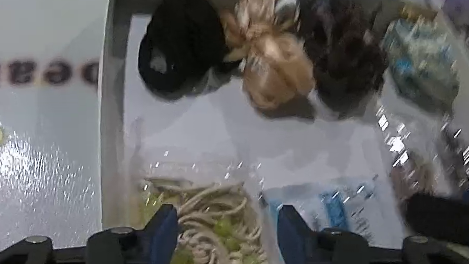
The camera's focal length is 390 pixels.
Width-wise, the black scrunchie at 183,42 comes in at 2 in.
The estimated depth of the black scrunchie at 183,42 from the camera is 10 in.
